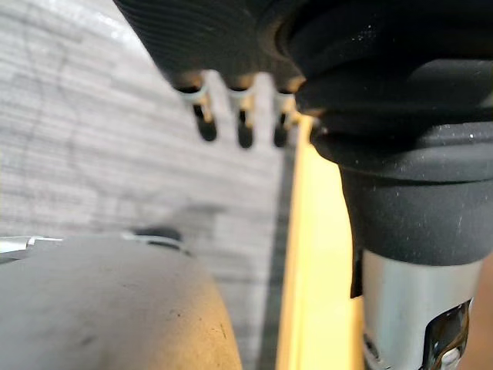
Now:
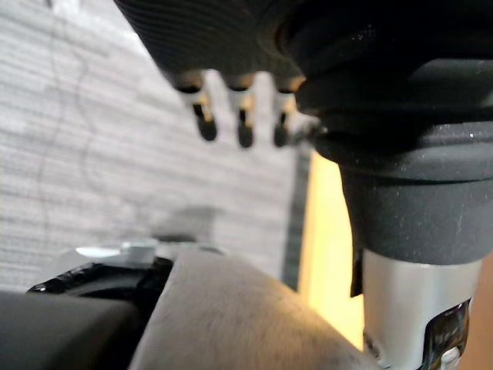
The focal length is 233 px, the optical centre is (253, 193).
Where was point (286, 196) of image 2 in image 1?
[274, 187]
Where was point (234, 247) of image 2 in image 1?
[220, 240]
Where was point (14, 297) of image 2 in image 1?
out of view
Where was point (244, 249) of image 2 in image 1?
[231, 242]
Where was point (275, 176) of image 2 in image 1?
[263, 168]
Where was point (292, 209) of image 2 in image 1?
[281, 201]
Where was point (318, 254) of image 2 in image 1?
[304, 245]
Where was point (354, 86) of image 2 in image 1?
on the gripper
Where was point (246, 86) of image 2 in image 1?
on the gripper
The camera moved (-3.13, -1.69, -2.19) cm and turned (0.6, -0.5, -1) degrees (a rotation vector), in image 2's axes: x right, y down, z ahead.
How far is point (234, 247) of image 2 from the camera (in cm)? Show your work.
Same point in image 1: (220, 240)
Lens distortion: small
With the camera's turn undone = (220, 240) rotated by (-0.6, 0.5, 1) degrees = (221, 242)
Disparity in x = 221 − 234 = -13 px
Pixels from centre = 221 − 253 = -32 px
Depth = (focal length × move right − pixels from centre × move ahead) / disparity = (233 × (-3.13) − (-32) × (-2.19)) / (-13) = (-729.29 − 70.08) / (-13) = -799.37 / (-13) = 61.5 cm
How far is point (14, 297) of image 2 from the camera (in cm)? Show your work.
Same point in image 1: out of view, so can't triangulate
Depth ≈ 6.7 cm
